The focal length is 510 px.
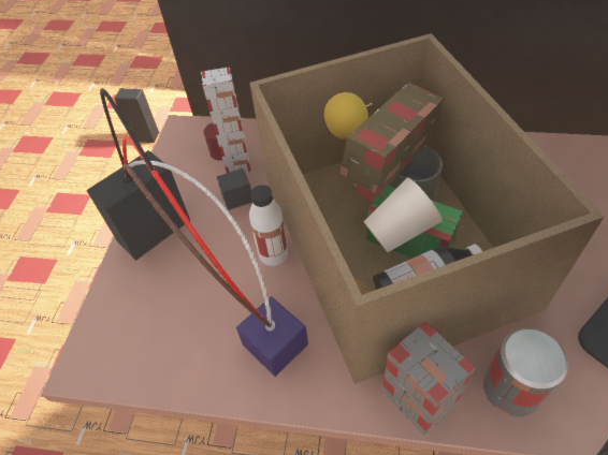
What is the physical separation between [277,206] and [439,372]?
320 mm

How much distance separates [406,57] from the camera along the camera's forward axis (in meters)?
0.81

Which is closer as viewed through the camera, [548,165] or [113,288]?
[548,165]

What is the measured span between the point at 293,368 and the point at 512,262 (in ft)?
1.07

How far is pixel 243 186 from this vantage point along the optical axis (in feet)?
2.85

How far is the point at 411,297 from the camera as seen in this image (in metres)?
0.56

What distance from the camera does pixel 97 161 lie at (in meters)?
2.23

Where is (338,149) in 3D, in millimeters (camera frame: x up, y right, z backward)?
(140, 63, -920)

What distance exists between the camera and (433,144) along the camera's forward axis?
90.0cm

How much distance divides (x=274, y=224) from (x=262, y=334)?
157 millimetres

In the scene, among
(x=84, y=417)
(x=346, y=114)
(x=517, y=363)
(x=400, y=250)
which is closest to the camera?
(x=517, y=363)

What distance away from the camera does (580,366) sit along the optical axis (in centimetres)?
69.4

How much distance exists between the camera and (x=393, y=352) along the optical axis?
0.59m

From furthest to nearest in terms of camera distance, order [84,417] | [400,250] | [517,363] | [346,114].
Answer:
1. [84,417]
2. [400,250]
3. [346,114]
4. [517,363]

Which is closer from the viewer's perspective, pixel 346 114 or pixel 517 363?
pixel 517 363

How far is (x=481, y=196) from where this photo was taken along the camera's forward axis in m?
0.80

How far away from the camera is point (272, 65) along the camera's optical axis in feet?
3.55

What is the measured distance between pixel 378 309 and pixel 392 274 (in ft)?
0.48

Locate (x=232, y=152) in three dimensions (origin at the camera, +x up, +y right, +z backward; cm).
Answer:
(13.2, -12.6, -90.9)

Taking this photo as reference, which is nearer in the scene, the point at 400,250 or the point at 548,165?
the point at 548,165

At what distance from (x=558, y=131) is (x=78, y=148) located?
6.406 ft

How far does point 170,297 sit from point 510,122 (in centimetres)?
55.4

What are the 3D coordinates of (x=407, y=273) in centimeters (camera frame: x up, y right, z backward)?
(-6.0, 13.8, -68.3)
